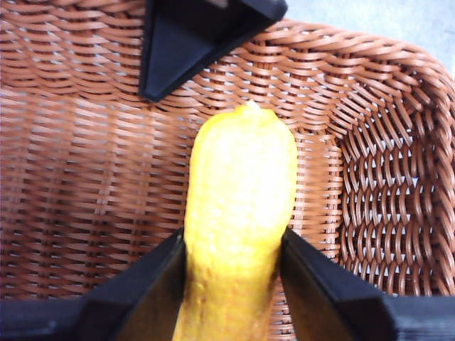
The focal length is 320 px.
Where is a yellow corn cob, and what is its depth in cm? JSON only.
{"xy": [244, 155], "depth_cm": 13.6}
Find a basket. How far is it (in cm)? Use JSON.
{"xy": [95, 155], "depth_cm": 19.0}
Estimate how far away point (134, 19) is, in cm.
17.0
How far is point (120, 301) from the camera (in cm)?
9.3
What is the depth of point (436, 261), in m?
0.170
